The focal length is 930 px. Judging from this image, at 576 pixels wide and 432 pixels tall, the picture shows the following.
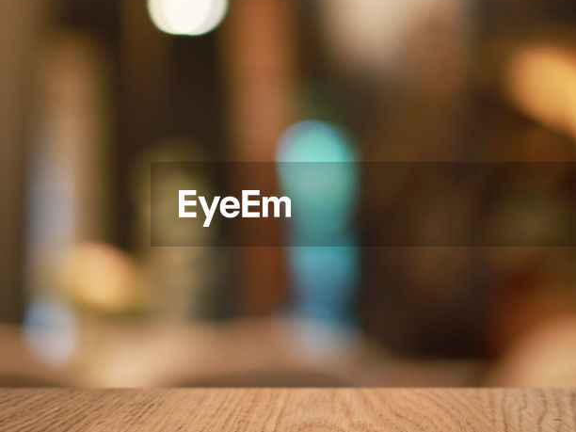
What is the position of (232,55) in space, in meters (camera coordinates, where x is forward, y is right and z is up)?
(7.15, -0.42, 1.23)

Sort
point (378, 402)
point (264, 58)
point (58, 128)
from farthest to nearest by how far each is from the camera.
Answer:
1. point (58, 128)
2. point (264, 58)
3. point (378, 402)

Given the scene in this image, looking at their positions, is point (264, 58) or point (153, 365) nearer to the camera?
point (153, 365)

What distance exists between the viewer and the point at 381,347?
4758mm

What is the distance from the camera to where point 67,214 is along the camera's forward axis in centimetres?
703

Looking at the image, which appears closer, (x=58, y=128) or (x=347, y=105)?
(x=347, y=105)

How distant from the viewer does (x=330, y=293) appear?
552 cm

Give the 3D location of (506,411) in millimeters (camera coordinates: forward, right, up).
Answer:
(444, 105, -94)

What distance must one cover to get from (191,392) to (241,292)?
5054mm

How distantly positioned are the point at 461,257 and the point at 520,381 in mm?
2092

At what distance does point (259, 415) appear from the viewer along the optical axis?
444 mm

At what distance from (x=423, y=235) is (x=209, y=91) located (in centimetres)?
376

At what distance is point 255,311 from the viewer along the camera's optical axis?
4.53 m

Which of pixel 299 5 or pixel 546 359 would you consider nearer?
pixel 546 359

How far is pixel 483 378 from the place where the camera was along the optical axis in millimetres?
3000

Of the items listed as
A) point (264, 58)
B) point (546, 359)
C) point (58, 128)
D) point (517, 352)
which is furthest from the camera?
point (58, 128)

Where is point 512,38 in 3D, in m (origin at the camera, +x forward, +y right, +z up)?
(6.09, 1.49, 1.18)

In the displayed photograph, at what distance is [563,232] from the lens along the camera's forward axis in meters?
4.34

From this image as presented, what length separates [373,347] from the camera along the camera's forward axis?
14.7 ft

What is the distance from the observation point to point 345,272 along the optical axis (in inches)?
216

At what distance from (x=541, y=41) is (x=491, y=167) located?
2243 millimetres

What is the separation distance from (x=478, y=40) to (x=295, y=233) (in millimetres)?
1347

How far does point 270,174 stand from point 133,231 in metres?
5.40
